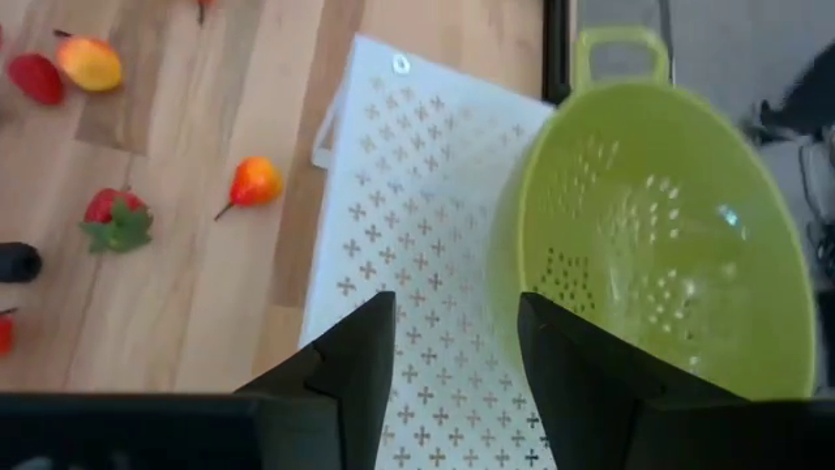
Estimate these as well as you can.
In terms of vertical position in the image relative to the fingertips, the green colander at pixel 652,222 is further up.
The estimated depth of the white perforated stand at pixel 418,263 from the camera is 187 mm.
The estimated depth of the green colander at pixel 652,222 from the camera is 206 mm.
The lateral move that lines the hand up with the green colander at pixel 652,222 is 103 mm right.
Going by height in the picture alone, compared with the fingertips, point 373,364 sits lower.
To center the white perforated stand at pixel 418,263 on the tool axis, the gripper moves 11 mm left and 21 mm down.
